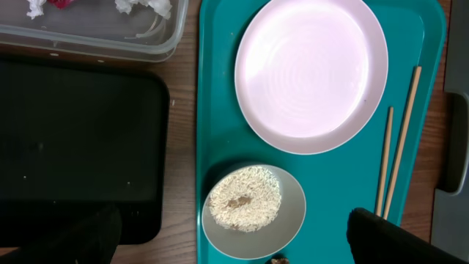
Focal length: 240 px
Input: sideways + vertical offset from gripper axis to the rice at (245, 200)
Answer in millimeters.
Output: To center the rice at (245, 200) on the tool axis, the gripper moves 12 millimeters to the right and 128 millimeters down.
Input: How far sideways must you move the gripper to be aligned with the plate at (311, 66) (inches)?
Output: Approximately 3.6 inches to the right.
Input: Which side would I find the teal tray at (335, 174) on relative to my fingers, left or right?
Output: Looks like right.
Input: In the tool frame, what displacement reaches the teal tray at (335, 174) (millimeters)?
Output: Go 140 millimeters to the right, 125 millimeters down and 200 millimeters forward.
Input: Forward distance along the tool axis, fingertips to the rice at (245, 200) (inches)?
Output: That'd be 6.0 inches.
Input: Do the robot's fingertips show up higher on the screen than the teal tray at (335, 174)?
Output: No.
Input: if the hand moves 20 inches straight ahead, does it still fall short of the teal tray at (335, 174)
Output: No.
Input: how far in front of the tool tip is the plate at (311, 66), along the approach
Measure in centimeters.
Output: About 21.6 centimeters along the axis.
